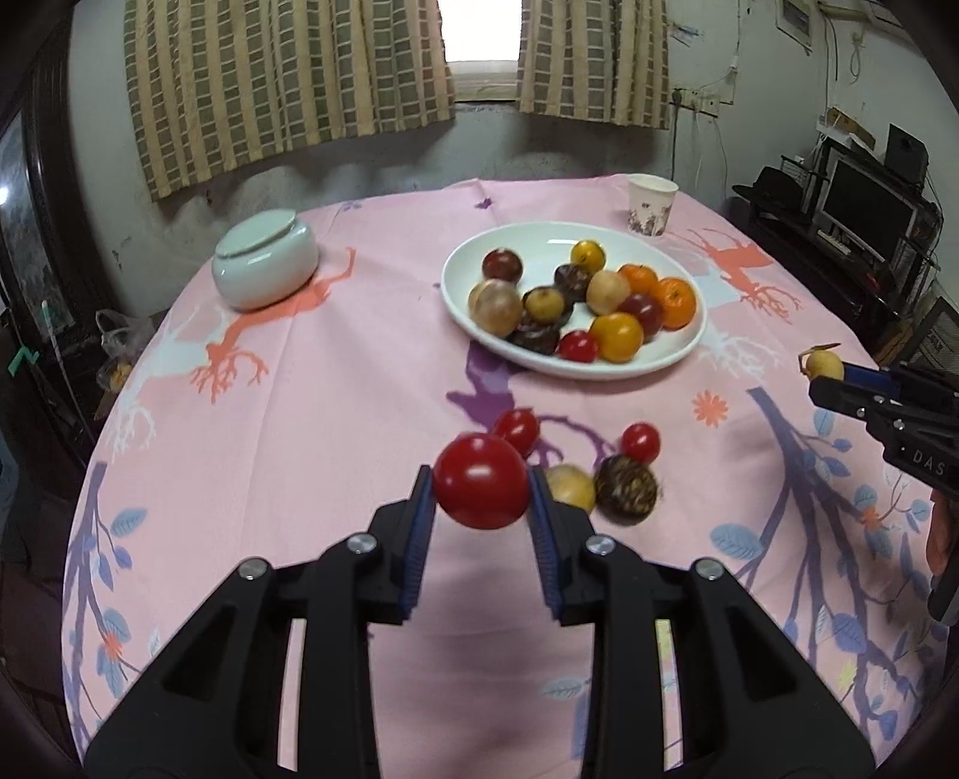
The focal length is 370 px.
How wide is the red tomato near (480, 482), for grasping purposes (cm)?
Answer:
My estimate is 2.8 centimetres.
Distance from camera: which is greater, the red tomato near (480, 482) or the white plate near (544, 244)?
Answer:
the white plate
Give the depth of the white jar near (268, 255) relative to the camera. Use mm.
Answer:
About 337 millimetres.
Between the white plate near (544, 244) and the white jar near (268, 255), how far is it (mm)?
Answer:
Around 315 millimetres.
